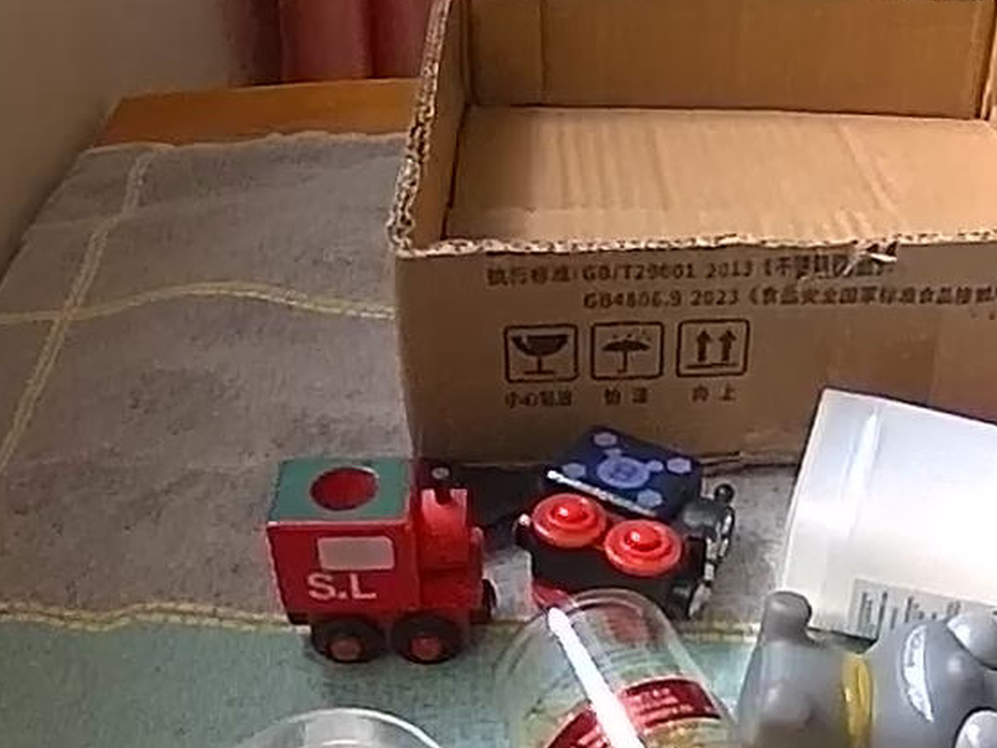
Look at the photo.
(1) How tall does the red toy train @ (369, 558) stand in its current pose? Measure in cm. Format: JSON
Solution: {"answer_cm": 4.6}
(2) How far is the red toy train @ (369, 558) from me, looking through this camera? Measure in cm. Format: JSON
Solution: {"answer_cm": 32.4}
